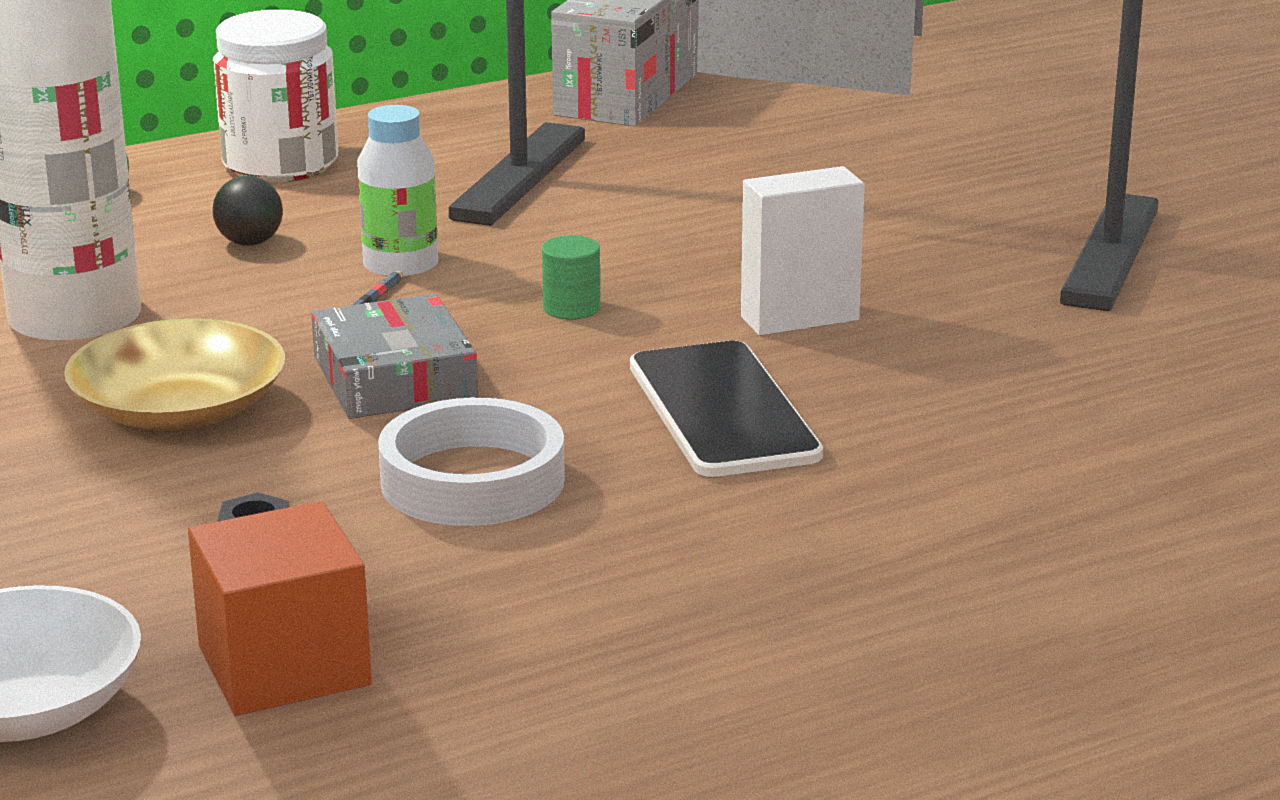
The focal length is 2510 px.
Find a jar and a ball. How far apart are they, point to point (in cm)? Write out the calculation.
Jar: at (275, 95), depth ≈ 160.0 cm
Ball: at (247, 210), depth ≈ 151.1 cm
Gap in the image plane ≈ 8.0 cm
Depth gap = 160.0 − 151.1 = 8.9 cm
Straight-line distance = √(gap in the image plane² + depth gap²) = √(8.0² + 8.9²) = 12.0 cm
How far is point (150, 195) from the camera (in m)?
1.613
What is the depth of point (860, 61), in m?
1.507
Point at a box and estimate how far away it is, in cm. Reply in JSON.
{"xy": [621, 56], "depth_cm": 170.6}
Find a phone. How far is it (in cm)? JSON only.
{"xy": [725, 409], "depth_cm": 131.6}
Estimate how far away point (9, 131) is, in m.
1.363
